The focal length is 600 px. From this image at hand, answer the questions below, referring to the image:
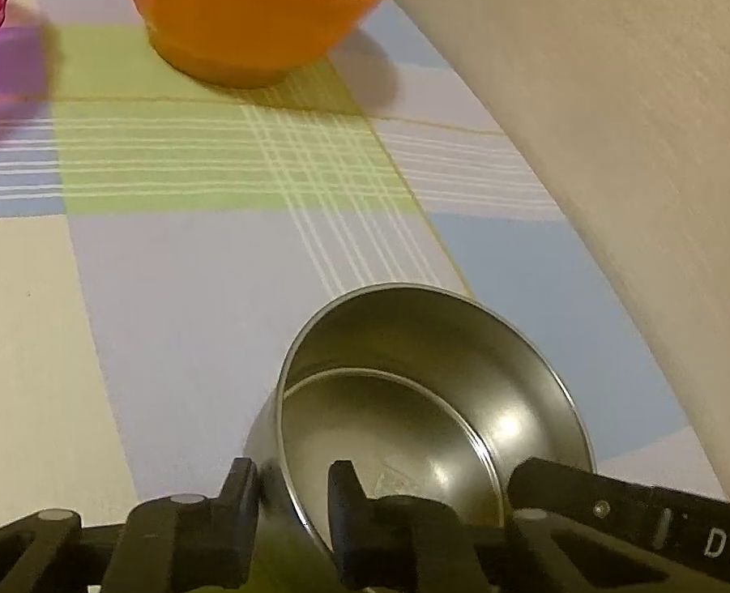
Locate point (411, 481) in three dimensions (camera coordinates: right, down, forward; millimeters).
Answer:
(18, 65, 207)

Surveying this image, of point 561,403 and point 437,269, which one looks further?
point 437,269

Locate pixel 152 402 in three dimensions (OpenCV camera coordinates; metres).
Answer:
(-0.070, 0.035, 0.191)

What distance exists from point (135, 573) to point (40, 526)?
0.022m

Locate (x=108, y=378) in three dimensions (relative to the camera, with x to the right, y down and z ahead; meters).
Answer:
(-0.085, 0.027, 0.188)

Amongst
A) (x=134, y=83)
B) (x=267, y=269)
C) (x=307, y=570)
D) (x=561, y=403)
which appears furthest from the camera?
(x=134, y=83)

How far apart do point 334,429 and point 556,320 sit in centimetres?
15.9

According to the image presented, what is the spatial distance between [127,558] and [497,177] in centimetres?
33.5

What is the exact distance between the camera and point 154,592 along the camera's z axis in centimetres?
6.7

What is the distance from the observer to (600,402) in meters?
0.290

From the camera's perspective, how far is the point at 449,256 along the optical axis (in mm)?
302

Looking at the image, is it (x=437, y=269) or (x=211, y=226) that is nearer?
(x=211, y=226)

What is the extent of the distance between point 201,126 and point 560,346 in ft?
0.695

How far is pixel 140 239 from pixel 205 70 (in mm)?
117

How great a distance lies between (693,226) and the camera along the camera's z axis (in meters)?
0.315

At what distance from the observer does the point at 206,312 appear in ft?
0.724

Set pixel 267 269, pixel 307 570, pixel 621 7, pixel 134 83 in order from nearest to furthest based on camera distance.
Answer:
pixel 307 570 → pixel 267 269 → pixel 134 83 → pixel 621 7

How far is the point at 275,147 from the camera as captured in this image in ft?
0.970

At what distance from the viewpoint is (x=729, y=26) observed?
0.893 ft

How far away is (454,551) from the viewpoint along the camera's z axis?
8.6cm

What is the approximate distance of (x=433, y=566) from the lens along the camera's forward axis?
0.265 ft

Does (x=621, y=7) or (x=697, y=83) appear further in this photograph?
(x=621, y=7)

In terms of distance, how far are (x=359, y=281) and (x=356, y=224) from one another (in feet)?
0.115
